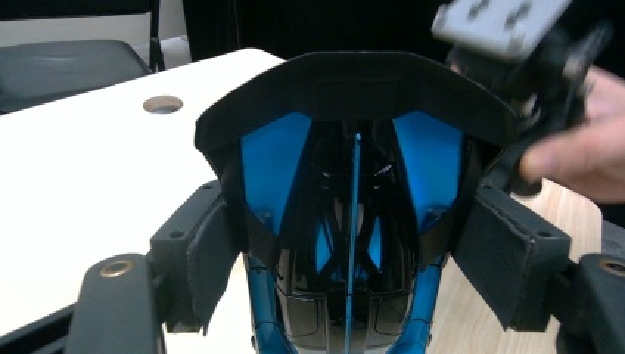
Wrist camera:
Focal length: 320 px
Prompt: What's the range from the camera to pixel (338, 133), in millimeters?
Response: around 75mm

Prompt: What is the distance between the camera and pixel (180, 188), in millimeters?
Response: around 317mm

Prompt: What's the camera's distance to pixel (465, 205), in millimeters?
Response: around 82mm

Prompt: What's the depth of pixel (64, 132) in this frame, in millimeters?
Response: around 355mm

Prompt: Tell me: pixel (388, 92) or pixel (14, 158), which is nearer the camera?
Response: pixel (388, 92)

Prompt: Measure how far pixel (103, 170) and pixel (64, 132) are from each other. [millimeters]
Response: around 87mm

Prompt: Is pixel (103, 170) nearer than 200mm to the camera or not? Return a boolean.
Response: false

